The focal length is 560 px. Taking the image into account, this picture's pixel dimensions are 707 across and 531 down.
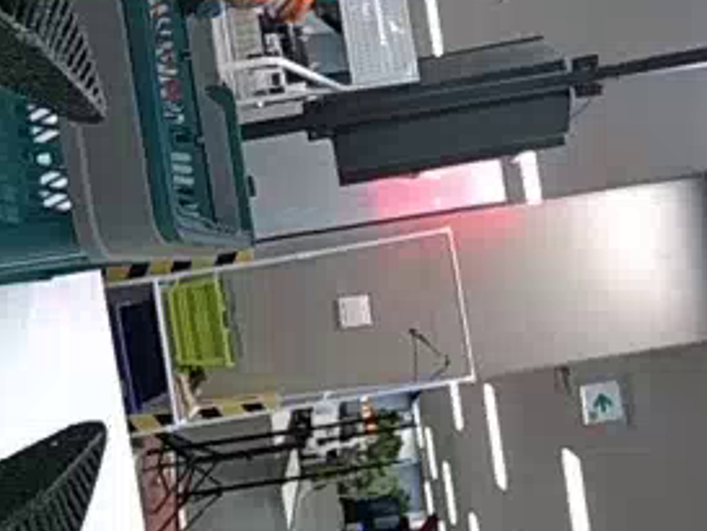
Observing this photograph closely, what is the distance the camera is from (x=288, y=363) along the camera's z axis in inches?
93.71

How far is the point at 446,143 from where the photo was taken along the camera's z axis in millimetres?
1708

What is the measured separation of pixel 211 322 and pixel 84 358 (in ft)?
4.440

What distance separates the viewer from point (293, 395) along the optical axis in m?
2.374

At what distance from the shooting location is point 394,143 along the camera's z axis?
1689 mm

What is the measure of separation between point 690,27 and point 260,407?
2.449 meters

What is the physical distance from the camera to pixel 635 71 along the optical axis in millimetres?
1624

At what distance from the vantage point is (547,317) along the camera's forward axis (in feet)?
7.872

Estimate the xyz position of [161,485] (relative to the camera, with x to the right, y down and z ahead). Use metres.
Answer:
(-1.031, 1.181, 2.960)

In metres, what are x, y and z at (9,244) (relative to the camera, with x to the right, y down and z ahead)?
(-0.205, -0.012, 0.325)

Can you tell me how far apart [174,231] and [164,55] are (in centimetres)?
36.0

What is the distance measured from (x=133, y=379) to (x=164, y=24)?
1765mm

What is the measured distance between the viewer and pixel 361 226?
241.6cm

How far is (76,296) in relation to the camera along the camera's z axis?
722mm

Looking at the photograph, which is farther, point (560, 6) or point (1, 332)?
point (560, 6)

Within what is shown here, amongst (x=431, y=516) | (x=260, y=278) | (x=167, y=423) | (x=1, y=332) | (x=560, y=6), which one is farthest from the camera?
(x=431, y=516)

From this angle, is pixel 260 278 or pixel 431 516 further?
pixel 431 516

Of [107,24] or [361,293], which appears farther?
[361,293]

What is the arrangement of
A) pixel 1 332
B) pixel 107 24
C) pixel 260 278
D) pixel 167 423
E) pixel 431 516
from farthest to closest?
pixel 431 516 > pixel 260 278 > pixel 167 423 > pixel 1 332 > pixel 107 24

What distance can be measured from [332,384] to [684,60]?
1.675 m

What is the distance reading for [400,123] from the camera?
1655mm

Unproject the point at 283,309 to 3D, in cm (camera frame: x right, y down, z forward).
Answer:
(-30.1, 18.7, 238.5)

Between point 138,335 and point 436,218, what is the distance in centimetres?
129.6
